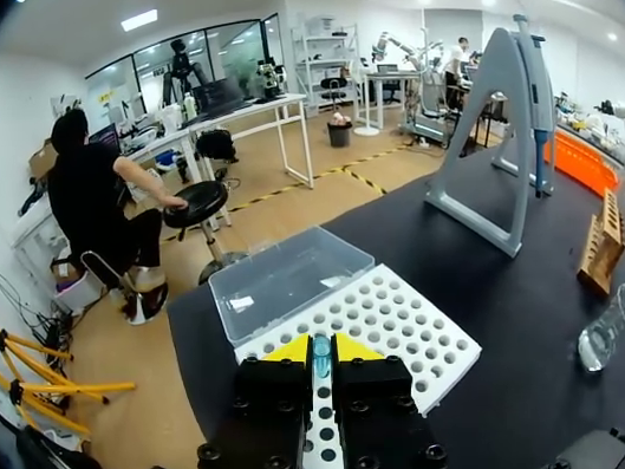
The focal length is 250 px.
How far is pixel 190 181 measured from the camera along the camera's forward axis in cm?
251.0

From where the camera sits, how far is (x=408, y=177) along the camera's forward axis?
1.962 metres

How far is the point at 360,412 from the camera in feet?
0.207

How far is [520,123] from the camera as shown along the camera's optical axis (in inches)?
7.03

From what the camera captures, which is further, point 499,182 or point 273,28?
point 273,28

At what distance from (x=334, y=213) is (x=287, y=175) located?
763 millimetres

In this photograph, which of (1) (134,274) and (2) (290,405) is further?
(1) (134,274)

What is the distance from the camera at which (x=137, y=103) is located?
12.088 feet

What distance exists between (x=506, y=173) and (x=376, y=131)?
2758 millimetres

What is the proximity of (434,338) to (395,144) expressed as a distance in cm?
277.3

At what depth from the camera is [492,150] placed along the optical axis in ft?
1.707

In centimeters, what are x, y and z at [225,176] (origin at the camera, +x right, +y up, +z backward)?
(-90.3, 60.0, -243.7)

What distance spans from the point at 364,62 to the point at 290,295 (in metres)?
5.446

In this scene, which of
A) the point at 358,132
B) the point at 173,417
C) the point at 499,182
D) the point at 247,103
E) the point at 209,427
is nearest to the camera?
the point at 209,427

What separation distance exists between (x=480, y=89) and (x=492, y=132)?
3.943 m

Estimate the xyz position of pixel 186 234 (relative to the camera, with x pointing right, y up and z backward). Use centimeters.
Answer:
(-98.0, 0.5, -177.3)

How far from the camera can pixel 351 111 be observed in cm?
394.6

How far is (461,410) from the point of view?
0.457ft

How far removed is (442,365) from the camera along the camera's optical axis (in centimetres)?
12.1

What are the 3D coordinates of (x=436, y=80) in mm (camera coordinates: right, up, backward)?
(1460, 1856, -2320)

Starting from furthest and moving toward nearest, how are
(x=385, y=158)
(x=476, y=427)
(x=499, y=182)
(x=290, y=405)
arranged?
(x=385, y=158) → (x=499, y=182) → (x=476, y=427) → (x=290, y=405)

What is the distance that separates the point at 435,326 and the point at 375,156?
2.429m

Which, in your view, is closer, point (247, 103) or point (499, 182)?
point (499, 182)
